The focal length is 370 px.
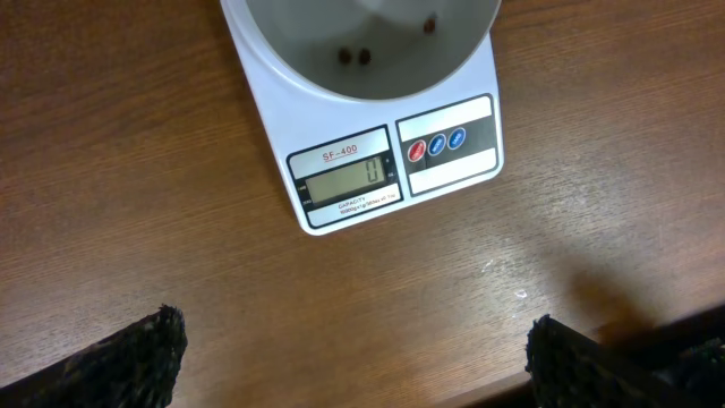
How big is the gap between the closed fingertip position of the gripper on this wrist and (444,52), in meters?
0.151

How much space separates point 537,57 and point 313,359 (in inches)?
11.44

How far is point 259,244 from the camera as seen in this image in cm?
26.7

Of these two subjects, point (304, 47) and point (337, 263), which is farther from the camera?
point (337, 263)

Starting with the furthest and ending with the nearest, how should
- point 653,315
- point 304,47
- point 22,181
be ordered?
point 653,315
point 22,181
point 304,47

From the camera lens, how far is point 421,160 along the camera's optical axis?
0.826ft

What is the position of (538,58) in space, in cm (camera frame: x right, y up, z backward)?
(12.7, 10.6, -26.6)

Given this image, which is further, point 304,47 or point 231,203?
point 231,203

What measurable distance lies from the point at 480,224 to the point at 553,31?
15.1 centimetres

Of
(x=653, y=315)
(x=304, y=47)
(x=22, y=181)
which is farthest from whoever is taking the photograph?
(x=653, y=315)

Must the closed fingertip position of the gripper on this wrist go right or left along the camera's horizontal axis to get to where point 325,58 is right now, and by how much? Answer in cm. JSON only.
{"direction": "left", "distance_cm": 2.0}

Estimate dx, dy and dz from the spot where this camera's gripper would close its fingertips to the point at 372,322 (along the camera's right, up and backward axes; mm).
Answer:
(8, -63, -206)

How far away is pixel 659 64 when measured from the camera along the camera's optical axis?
0.932 ft

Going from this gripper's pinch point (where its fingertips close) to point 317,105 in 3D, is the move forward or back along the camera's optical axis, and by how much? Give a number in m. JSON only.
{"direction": "forward", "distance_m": 0.130}

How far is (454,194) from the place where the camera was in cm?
28.3

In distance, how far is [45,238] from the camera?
0.240 metres

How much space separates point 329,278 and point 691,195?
328 mm

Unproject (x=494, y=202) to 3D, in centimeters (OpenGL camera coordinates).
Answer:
(10.4, 0.2, -29.1)

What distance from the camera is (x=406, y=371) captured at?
32.1 centimetres

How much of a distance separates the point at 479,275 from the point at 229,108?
23.2 centimetres

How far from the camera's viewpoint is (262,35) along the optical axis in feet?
0.503

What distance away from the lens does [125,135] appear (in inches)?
9.12

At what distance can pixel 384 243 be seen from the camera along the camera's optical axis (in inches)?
11.18

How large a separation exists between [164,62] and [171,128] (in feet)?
0.131

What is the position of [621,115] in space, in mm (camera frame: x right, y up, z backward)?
(205, 71, -290)

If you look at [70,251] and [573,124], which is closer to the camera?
[70,251]

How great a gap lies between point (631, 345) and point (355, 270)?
298 mm
